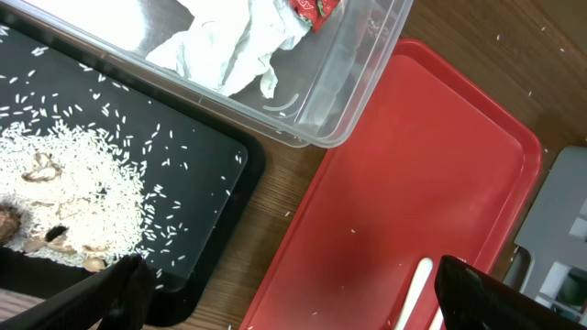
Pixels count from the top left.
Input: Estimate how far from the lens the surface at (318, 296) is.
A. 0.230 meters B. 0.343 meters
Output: B
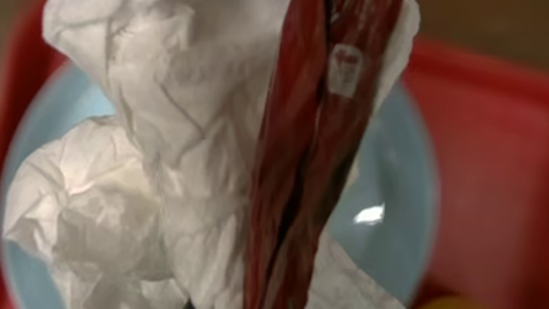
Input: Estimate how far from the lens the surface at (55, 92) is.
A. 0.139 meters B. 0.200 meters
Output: A
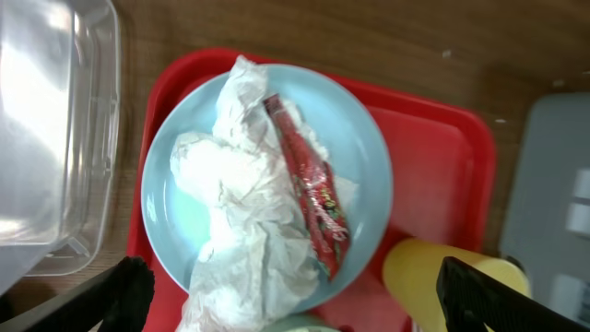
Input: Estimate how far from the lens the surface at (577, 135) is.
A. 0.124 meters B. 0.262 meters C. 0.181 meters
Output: B
